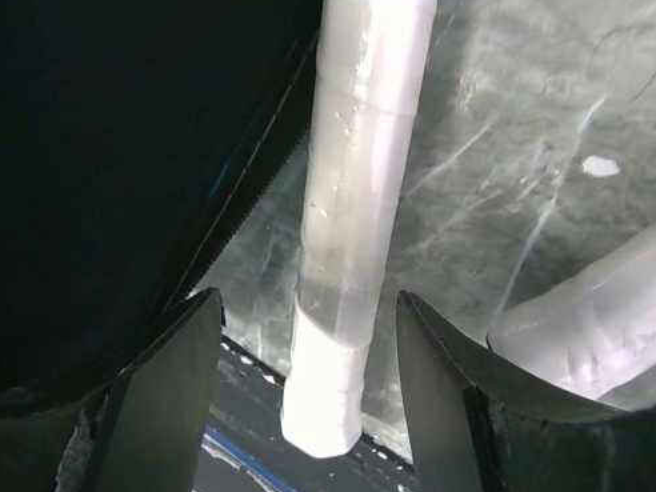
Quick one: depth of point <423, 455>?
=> 10.6 cm
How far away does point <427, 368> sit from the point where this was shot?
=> 10.1 cm
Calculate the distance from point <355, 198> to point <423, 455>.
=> 6.3 cm
